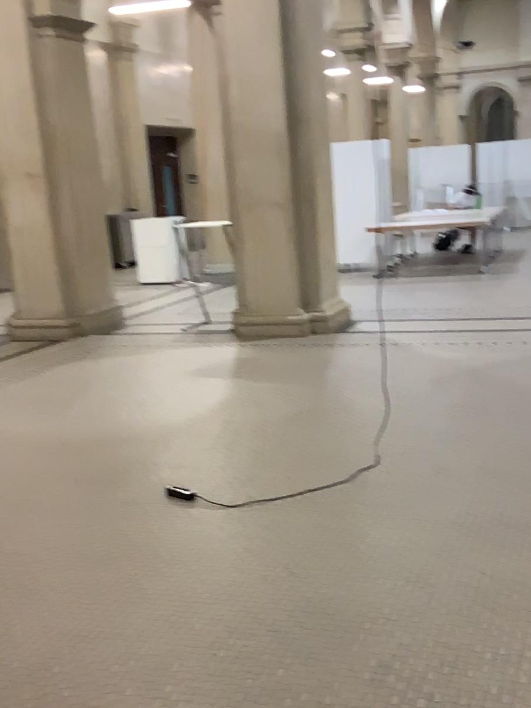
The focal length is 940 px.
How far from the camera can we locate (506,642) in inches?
118

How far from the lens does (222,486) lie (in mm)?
4754

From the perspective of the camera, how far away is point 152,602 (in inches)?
139

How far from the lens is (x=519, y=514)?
4081mm

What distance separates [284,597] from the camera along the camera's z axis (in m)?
3.47

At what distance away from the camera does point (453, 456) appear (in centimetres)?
490

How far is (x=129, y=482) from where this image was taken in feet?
16.1

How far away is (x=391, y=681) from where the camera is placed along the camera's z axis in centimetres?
282

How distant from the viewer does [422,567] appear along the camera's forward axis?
364cm
